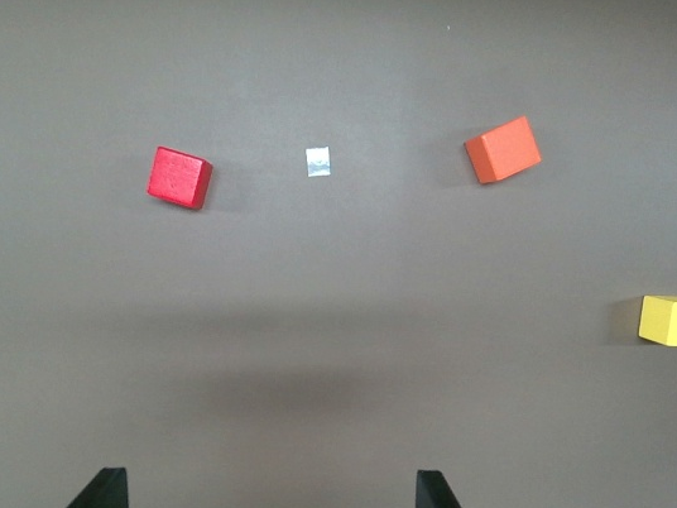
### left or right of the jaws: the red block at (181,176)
left

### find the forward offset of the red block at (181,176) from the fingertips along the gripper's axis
around 33.7cm

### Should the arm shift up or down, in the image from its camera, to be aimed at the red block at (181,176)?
up

